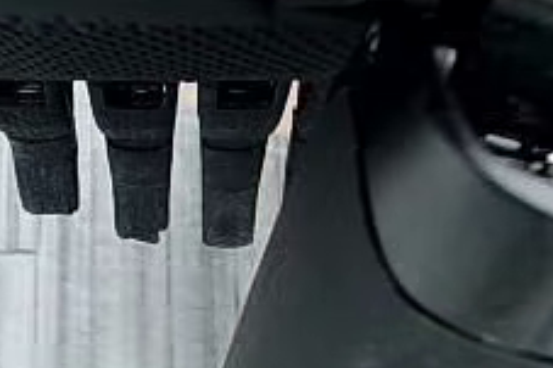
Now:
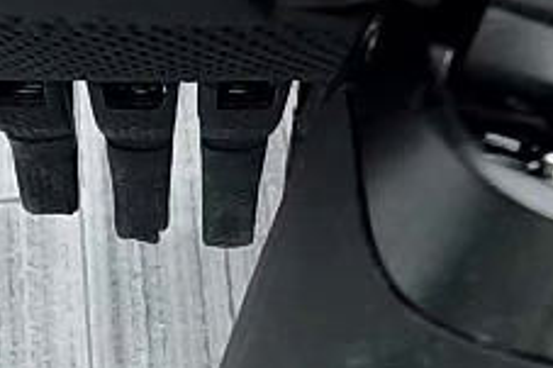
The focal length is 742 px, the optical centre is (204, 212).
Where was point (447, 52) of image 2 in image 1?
on the gripper
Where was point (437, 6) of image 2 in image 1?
on the gripper
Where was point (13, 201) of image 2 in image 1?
out of view
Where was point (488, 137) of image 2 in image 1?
on the gripper
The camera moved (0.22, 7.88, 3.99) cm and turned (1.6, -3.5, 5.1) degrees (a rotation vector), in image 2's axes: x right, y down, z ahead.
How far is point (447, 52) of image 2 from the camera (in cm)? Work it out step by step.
Same point in image 1: it moves with the camera, so can't triangulate
Depth by eye ≈ 5.7 cm
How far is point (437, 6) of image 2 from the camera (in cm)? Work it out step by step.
Same point in image 1: it moves with the camera, so can't triangulate
Depth by eye ≈ 6.0 cm
